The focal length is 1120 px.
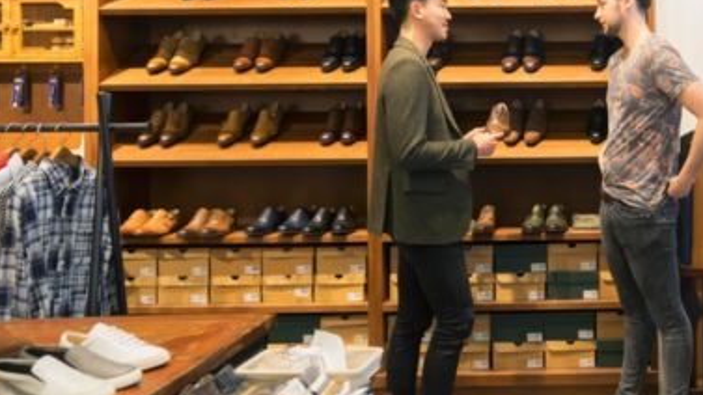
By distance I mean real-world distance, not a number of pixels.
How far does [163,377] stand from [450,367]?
1.59m

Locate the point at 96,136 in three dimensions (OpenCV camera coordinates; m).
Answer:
(-1.09, -0.26, 4.89)

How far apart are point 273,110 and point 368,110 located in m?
0.45

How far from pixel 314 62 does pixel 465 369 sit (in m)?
1.53

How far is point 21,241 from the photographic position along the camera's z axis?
344 cm

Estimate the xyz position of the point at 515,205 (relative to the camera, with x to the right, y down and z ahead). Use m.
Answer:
(0.73, 0.04, 5.00)

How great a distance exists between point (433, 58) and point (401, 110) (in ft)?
4.56

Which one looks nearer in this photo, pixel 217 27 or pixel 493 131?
pixel 493 131

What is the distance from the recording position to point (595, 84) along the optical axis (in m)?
4.65

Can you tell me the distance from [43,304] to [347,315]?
156cm

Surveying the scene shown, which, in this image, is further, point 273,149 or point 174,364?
point 273,149

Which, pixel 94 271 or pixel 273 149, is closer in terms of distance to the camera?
pixel 94 271

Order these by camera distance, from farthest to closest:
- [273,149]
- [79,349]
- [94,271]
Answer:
[273,149] → [94,271] → [79,349]

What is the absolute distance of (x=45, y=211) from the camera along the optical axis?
139 inches

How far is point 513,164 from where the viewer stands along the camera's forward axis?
5003 mm

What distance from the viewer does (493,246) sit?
4.61 m

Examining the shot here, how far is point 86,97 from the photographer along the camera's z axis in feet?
15.8

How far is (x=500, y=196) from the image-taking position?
16.4 feet

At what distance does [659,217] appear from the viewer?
356 centimetres

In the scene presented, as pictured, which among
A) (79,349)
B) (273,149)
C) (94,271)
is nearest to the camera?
(79,349)

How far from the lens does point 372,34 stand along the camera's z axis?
471cm

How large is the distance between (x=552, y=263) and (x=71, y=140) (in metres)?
2.31

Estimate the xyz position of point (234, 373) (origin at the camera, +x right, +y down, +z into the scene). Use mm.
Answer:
(-240, 361, 2314)
